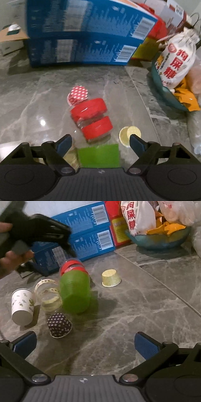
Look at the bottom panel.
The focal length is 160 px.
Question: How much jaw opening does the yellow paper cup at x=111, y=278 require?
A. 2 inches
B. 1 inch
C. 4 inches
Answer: A.

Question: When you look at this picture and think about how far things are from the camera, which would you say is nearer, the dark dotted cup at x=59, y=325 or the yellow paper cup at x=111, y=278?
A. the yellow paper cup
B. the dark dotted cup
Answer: B.

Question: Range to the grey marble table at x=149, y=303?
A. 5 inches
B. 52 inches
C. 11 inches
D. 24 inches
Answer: C.

